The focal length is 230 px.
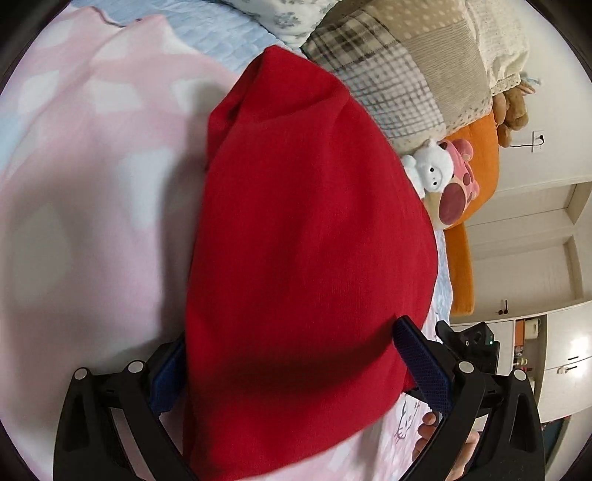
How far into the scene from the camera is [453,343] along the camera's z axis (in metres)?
0.16

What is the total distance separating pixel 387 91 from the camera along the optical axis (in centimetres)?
29.7

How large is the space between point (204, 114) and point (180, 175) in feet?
0.18

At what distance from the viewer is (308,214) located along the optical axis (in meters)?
0.08

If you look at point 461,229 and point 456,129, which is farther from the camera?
point 461,229

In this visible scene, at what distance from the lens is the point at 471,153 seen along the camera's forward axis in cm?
47.2

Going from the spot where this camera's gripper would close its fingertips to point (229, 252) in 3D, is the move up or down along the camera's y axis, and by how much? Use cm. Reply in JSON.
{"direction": "up", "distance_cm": 3.6}

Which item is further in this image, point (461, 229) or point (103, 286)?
point (461, 229)

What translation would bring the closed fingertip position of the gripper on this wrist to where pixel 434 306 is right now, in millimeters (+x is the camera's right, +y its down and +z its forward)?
(395, 110, 433)

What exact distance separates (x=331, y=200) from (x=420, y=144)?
0.45 m

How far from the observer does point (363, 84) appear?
300 mm

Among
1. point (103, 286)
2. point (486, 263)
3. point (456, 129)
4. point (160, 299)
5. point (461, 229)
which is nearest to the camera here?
point (103, 286)

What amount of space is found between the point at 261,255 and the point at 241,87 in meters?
0.09

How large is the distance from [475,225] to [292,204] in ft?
7.02

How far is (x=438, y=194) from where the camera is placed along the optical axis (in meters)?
0.51

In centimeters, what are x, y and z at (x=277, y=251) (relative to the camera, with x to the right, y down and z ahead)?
(-0.7, -0.2, 8.4)

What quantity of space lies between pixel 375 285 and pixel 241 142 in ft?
0.28

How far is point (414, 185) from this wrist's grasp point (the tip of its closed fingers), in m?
0.46

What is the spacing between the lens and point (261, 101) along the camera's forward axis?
96mm

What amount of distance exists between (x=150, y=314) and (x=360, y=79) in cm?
42.0

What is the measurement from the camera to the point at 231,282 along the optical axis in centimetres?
8.3

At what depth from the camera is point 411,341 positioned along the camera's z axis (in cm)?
9.1

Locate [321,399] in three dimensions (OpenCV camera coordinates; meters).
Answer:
(0.011, 0.062, 0.086)

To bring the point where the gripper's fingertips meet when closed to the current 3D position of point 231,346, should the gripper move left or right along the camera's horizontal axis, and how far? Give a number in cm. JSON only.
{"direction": "left", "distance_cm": 2.5}

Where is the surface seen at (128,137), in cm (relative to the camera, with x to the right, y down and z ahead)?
(-9.0, -6.3, 8.6)

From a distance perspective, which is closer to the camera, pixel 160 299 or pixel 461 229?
pixel 160 299

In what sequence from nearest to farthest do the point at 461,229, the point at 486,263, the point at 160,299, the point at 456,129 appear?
the point at 160,299, the point at 456,129, the point at 461,229, the point at 486,263
